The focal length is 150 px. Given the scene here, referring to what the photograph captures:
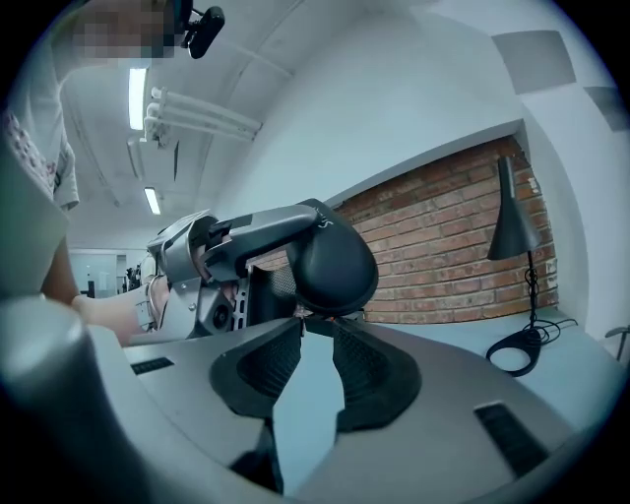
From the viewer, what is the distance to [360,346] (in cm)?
7.4

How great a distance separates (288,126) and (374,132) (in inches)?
33.91

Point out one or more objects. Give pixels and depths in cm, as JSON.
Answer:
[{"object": "case", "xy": [333, 258], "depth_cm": 11.0}]

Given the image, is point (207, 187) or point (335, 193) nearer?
point (335, 193)

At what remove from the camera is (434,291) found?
1.677 ft

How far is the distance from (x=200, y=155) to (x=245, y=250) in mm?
3140

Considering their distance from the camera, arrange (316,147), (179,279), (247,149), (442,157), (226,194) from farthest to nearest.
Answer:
(226,194) > (247,149) > (316,147) > (442,157) > (179,279)

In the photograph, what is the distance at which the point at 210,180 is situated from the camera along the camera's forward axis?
2648mm

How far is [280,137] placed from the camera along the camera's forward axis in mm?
1138

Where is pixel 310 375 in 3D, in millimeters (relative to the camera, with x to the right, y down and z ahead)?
(-15, 413, 392)

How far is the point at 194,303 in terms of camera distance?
8.3cm

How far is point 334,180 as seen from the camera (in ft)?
2.377

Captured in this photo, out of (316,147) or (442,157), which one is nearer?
(442,157)

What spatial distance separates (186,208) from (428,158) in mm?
5118

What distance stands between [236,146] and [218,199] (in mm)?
1556

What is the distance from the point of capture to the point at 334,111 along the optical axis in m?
0.711

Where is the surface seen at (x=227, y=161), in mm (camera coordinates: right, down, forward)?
(-1608, -1578, 2294)

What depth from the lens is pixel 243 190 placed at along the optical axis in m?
1.710
